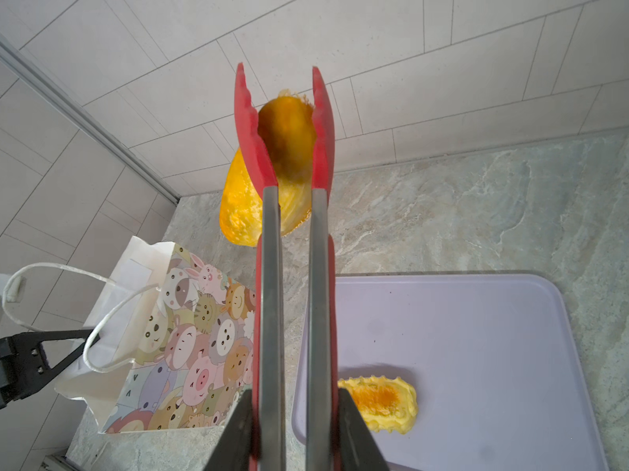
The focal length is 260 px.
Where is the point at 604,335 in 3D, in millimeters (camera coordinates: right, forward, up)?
(369, 360, -121)

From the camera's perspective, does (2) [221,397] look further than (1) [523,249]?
No

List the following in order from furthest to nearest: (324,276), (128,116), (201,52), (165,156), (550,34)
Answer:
(165,156), (128,116), (201,52), (550,34), (324,276)

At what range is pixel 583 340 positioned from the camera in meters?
0.36

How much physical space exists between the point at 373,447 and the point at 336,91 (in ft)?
1.84

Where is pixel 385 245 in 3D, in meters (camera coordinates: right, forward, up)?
(0.135, 0.529, -0.021)

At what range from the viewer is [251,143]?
124 millimetres

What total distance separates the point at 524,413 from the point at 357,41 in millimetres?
555

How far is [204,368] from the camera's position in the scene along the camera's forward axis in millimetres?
350

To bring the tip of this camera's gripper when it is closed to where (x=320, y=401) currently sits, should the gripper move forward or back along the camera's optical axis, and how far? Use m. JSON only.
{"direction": "back", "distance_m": 0.017}

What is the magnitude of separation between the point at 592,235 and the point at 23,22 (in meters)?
1.05

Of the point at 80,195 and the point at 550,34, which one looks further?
the point at 80,195

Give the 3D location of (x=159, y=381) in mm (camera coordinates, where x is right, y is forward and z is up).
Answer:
(-183, 289, -162)

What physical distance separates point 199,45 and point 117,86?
10.05 inches

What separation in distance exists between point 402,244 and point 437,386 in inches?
9.08

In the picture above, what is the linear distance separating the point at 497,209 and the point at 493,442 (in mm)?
337

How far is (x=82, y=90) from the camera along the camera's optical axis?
24.26 inches

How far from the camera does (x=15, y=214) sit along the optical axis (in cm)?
55.3

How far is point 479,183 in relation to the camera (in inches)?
20.73

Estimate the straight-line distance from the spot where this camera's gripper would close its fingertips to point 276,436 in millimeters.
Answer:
21

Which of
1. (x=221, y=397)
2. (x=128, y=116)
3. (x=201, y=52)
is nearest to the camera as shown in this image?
(x=221, y=397)

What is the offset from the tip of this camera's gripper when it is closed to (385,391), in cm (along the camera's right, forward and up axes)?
(10.7, 27.8, -15.1)

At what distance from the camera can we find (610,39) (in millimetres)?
418

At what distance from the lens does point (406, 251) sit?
508 mm

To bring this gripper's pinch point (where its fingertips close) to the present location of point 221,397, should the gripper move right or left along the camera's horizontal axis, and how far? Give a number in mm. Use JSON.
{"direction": "left", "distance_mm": 137}

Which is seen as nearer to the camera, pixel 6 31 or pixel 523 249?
pixel 523 249

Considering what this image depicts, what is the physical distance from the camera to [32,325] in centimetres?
55.9
